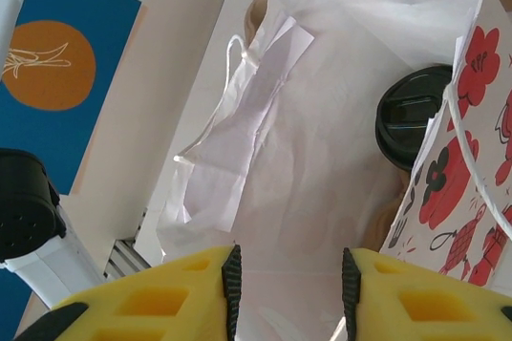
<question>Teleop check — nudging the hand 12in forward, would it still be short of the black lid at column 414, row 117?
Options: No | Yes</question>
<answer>No</answer>
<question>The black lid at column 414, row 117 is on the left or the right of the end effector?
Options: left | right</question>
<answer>right</answer>
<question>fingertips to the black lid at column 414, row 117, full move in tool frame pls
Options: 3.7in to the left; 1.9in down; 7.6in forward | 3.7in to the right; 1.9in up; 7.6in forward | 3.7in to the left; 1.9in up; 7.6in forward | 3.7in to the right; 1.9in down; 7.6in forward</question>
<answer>3.7in to the right; 1.9in down; 7.6in forward</answer>
